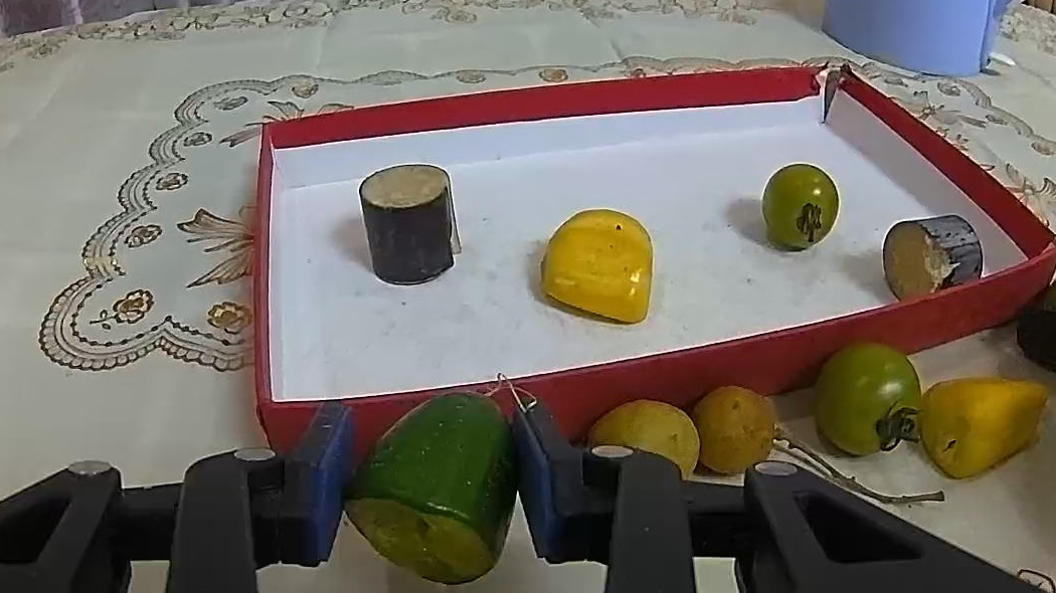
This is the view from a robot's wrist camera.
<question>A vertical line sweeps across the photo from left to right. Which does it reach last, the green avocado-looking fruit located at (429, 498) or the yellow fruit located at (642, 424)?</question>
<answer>the yellow fruit</answer>
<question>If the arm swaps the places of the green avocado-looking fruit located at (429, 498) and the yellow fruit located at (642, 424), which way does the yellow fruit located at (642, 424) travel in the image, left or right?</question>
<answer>left</answer>
